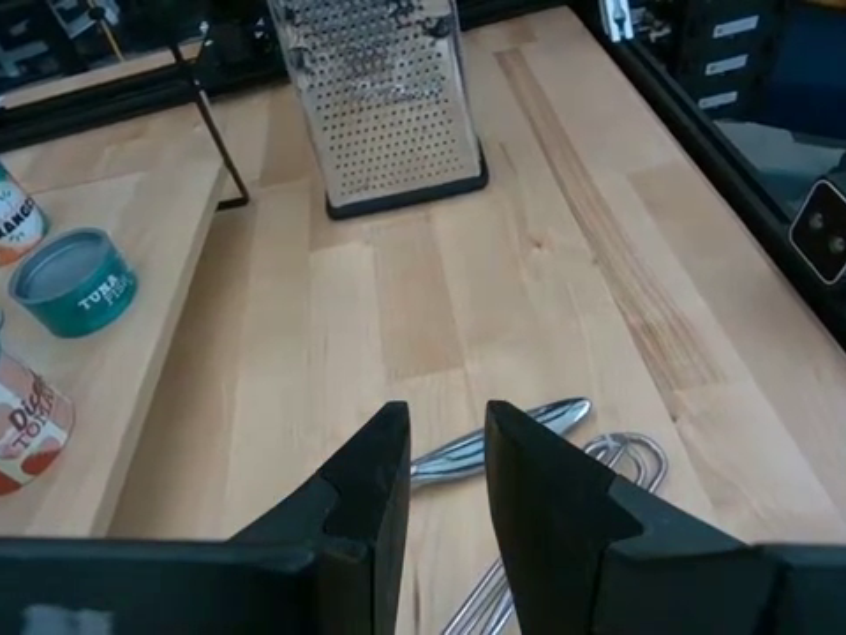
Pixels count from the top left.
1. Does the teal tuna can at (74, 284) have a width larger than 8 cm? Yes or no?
No.
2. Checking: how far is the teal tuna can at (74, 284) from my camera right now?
33 cm.
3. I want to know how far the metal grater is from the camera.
36 cm.
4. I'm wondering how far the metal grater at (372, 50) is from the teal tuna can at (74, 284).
23 cm.
